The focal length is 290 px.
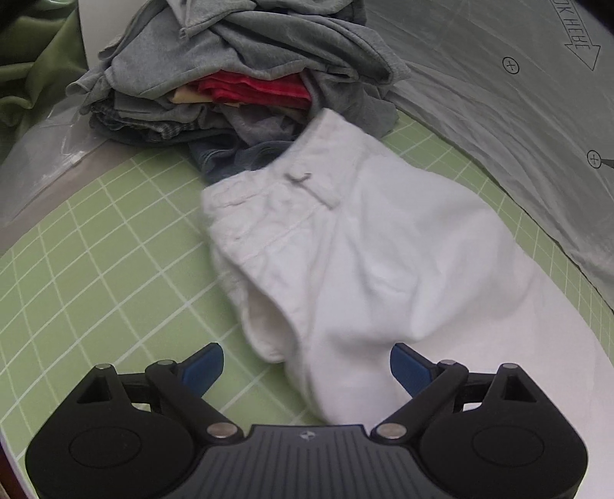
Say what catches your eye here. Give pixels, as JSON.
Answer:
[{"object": "trousers", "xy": [365, 261]}]

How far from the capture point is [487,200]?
334mm

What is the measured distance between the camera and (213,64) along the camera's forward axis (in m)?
0.189

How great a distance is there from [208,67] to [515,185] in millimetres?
455

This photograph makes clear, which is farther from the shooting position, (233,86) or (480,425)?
(233,86)

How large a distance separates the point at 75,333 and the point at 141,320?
64mm

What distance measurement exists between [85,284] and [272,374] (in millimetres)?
177

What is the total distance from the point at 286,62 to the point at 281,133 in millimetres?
75

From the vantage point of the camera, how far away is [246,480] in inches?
1.73

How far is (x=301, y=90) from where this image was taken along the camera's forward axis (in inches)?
9.36

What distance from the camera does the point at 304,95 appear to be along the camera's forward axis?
0.784 feet

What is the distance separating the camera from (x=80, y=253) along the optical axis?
20.4cm

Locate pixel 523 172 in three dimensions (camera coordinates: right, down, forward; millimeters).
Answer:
(351, -170, 345)

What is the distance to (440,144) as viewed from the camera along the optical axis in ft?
1.276

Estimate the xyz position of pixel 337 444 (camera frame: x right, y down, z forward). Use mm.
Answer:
(7, 37, 56)

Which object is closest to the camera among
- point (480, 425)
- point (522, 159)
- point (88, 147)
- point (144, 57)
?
point (480, 425)

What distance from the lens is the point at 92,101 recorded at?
0.749 feet

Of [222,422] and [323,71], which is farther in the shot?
[323,71]
